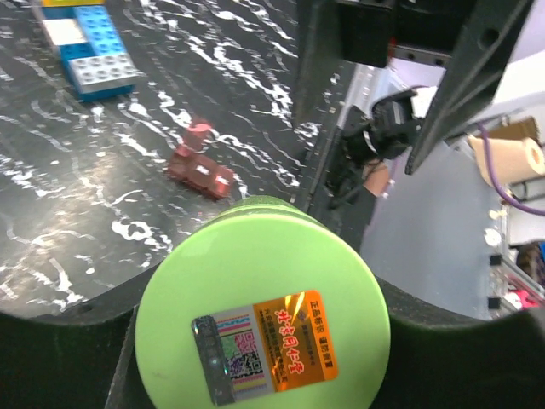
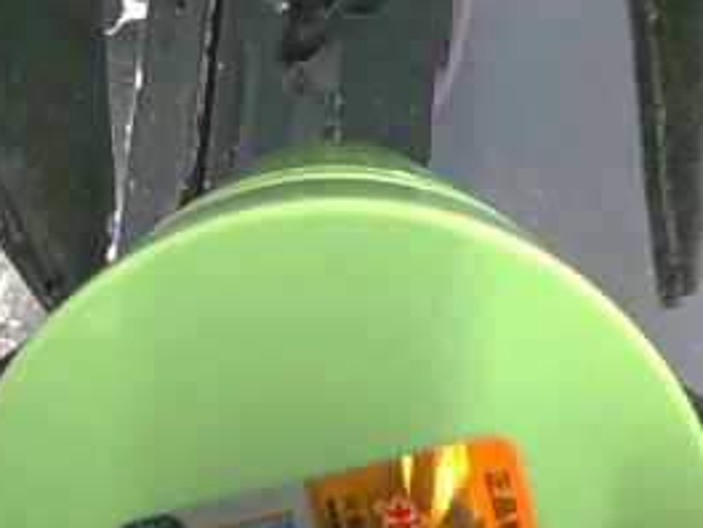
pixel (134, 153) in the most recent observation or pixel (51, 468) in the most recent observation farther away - pixel (134, 153) in the most recent observation
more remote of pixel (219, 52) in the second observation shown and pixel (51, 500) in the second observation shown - pixel (219, 52) in the second observation shown
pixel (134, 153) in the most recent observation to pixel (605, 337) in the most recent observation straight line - 39 centimetres
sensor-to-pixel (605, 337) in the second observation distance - 6 centimetres
